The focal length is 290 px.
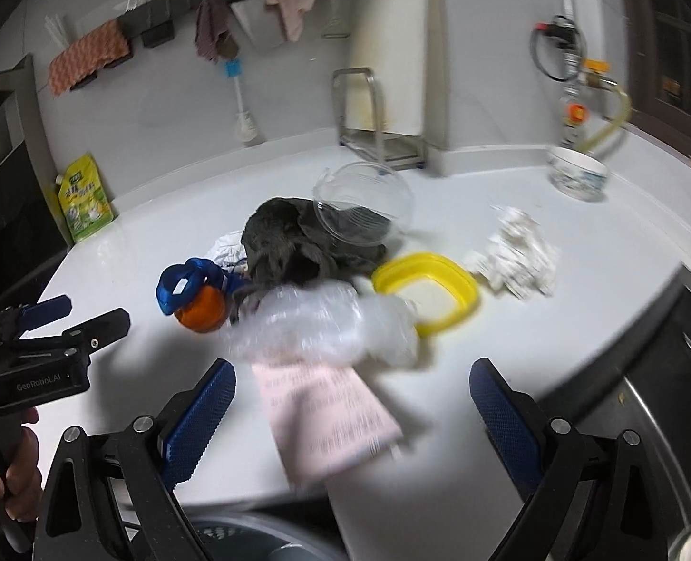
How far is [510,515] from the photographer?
0.097m

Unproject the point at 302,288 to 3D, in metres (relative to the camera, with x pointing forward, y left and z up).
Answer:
(0.158, 0.023, -0.004)

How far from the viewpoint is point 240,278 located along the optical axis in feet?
0.738

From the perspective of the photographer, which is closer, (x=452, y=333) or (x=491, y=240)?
(x=452, y=333)

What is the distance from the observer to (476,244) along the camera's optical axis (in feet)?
0.895

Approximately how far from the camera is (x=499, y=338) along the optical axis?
0.615 feet

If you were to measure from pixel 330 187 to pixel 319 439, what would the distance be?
7.31 inches

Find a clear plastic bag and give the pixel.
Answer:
[323,325]

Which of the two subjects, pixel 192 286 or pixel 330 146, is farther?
pixel 330 146

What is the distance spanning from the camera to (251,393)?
177 mm

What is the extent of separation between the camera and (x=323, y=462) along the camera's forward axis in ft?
0.341

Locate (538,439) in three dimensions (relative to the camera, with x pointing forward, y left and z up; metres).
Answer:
(0.058, -0.053, -0.043)

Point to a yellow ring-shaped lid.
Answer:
[427,292]

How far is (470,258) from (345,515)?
0.201 metres

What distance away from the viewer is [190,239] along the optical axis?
349 millimetres

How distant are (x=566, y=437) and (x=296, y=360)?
148 millimetres

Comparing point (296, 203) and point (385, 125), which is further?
point (385, 125)

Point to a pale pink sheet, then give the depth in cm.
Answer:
(327,415), 12.6 cm

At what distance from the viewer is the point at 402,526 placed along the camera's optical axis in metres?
0.107

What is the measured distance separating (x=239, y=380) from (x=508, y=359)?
186 millimetres
